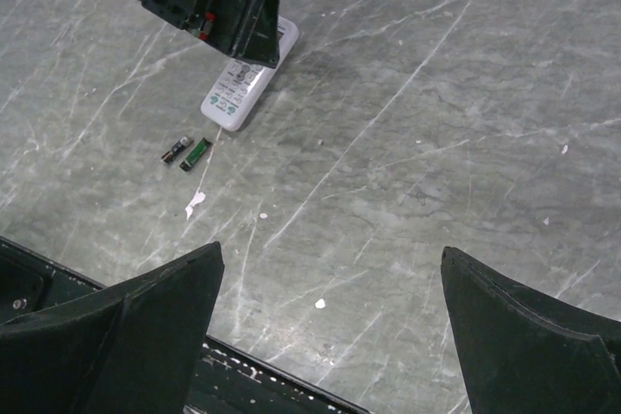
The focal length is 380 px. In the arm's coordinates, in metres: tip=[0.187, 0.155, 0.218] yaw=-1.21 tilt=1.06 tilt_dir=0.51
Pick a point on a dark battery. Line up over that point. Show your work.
Dark battery: at (196, 154)
Spot straight below the gripper: (395, 261)
Error right in the picture ≈ -0.213 m
Error up in the picture ≈ 0.116 m
Picture right, in the arm's axes = (cos(yaw), sin(yaw)) = (cos(-1.21), sin(-1.21)) = (0.353, -0.936)
Picture up, in the arm's axes = (-sin(yaw), cos(yaw)) = (0.936, 0.353)
Move = error right · picture right + error up · picture up = -0.213 · (0.353, -0.936) + 0.116 · (0.936, 0.353) = (0.033, 0.240) m
Target = tip + move = (0.187, 0.155) + (0.033, 0.240) = (0.220, 0.395) m
Length of the move = √(0.033² + 0.240²) = 0.242 m
Lined up already (within 0.02 m)? 0.242 ≥ 0.02, so no
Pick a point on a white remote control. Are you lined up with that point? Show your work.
White remote control: at (239, 86)
Spot straight below the gripper: (395, 261)
Error right in the picture ≈ -0.155 m
Error up in the picture ≈ 0.180 m
Picture right, in the arm's axes = (cos(yaw), sin(yaw)) = (cos(-1.21), sin(-1.21)) = (0.353, -0.936)
Picture up, in the arm's axes = (-sin(yaw), cos(yaw)) = (0.936, 0.353)
Move = error right · picture right + error up · picture up = -0.155 · (0.353, -0.936) + 0.180 · (0.936, 0.353) = (0.114, 0.209) m
Target = tip + move = (0.187, 0.155) + (0.114, 0.209) = (0.301, 0.364) m
Length of the move = √(0.114² + 0.209²) = 0.238 m
Lined up (within 0.02 m)? 0.238 ≥ 0.02, so no
